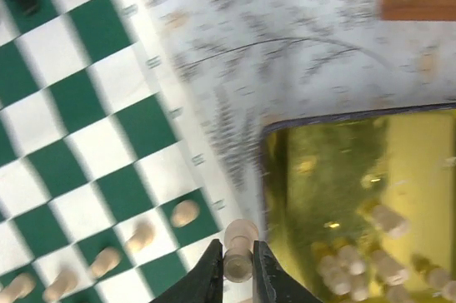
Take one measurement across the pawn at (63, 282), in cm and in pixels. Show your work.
Actual size ≈ 2.9 cm
Edges: (45, 301), (74, 273)
Size in pixels = √((74 - 45)² + (301 - 273)²) = 40 px
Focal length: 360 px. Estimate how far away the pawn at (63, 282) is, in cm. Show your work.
Distance from the camera = focal length · actual size / size in pixels = 360 · 2.9 / 40 = 26.1 cm
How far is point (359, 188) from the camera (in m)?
0.265
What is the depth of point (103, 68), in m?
0.251
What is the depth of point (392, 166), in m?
0.261
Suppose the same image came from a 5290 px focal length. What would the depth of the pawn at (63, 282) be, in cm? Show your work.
Distance from the camera = focal length · actual size / size in pixels = 5290 · 2.9 / 40 = 383.5 cm
